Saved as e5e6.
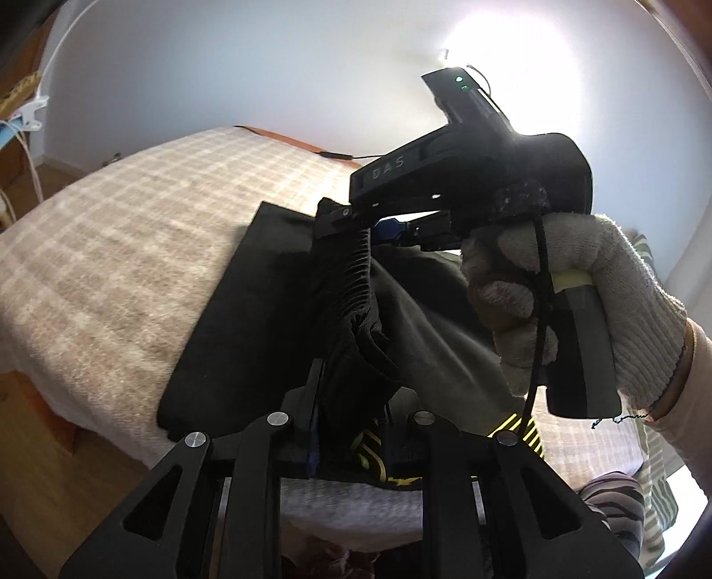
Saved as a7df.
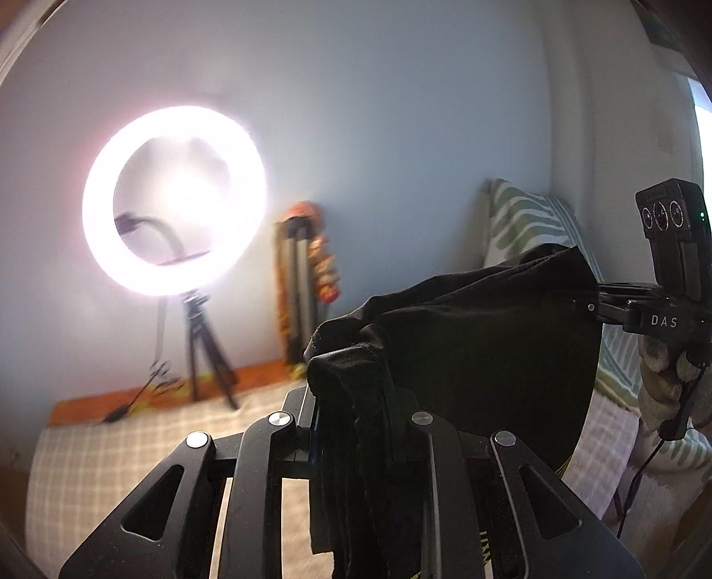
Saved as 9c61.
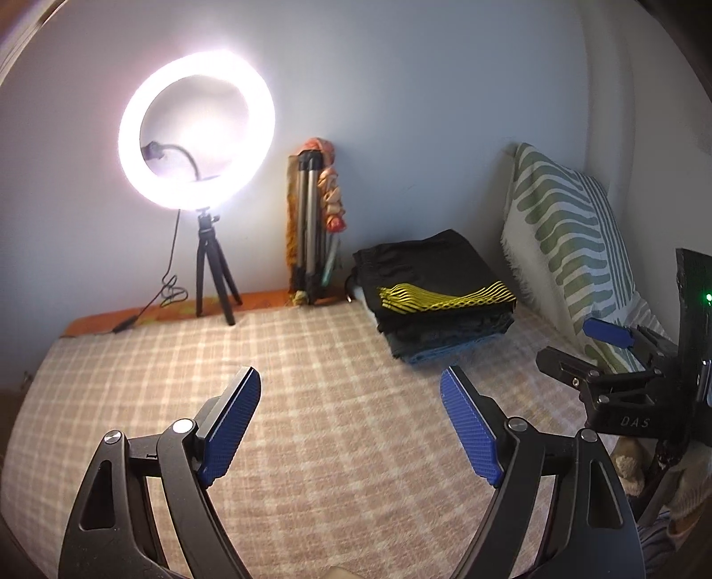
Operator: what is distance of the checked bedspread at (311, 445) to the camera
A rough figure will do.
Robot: Maybe 289 millimetres.
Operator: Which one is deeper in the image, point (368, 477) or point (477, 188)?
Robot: My answer is point (477, 188).
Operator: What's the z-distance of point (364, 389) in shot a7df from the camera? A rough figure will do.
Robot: Depth: 89 millimetres.
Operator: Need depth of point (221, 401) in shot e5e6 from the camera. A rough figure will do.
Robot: The depth is 118 millimetres.
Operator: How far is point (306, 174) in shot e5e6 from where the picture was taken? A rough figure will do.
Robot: It's about 386 millimetres away.
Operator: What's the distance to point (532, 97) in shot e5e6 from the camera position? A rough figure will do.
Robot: Its depth is about 387 millimetres.
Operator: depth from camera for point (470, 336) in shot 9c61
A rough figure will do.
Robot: Estimated at 406 millimetres.
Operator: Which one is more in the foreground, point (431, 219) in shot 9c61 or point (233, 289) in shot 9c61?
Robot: Going with point (233, 289) in shot 9c61.
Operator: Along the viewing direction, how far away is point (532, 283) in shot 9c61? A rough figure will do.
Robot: It's roughly 601 millimetres from the lens.
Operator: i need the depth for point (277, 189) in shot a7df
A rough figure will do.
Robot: The camera is 416 millimetres from point (277, 189) in shot a7df.
